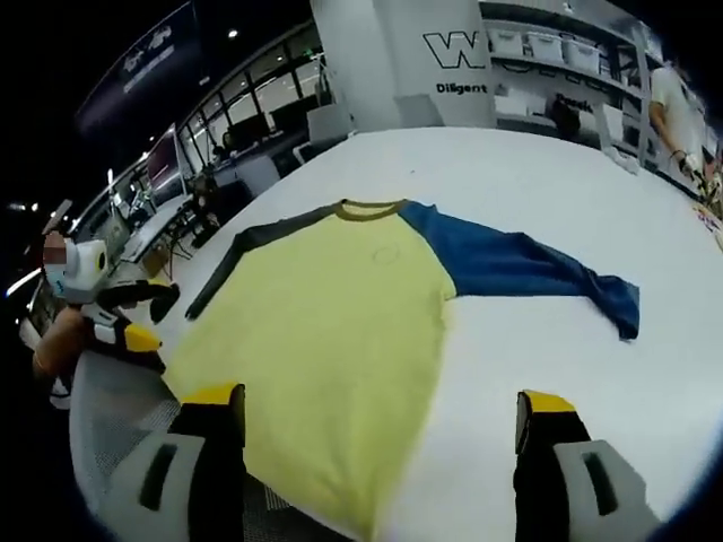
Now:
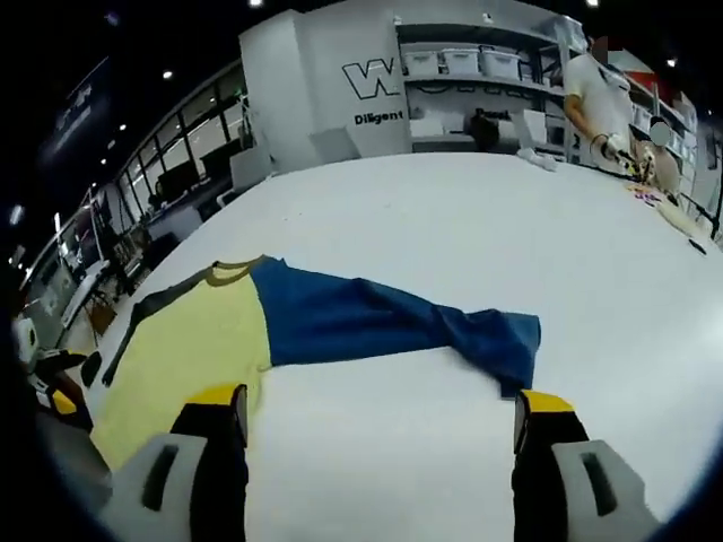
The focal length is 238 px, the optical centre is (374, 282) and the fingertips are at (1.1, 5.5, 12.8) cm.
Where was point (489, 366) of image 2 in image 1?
[616, 314]
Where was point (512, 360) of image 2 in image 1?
[630, 313]
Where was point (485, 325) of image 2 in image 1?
[610, 286]
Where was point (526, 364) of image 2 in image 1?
[637, 317]
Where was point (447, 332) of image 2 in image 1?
[592, 286]
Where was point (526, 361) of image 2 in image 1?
[637, 316]
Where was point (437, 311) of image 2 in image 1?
[584, 269]
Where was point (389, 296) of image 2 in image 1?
[548, 251]
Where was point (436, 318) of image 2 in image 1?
[584, 275]
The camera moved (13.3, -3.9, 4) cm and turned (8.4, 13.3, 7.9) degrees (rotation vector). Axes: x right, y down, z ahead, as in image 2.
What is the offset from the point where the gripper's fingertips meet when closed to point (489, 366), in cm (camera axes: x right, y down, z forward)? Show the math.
In image 1: (616, 314)
Lens distortion: too large to triangulate
Estimated depth ≈ 16.8 cm
Right of the camera ≈ 9.3 cm
Down from the camera ≈ 6.8 cm
From the fingertips = (right, down, depth) - fingertips = (9.3, 6.8, 16.8) - (1.1, 5.5, 12.8) = (8.2, 1.3, 4.0) cm
If I closed now, would that point be between the fingertips? no
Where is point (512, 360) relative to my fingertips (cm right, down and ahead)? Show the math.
In image 1: (630, 313)
Lens distortion: too large to triangulate
Estimated depth ≈ 15.5 cm
Right of the camera ≈ 10.6 cm
Down from the camera ≈ 6.0 cm
From the fingertips = (right, down, depth) - fingertips = (10.6, 6.0, 15.5) - (1.1, 5.5, 12.8) = (9.5, 0.5, 2.7) cm
If I closed now, would that point be between the fingertips? no
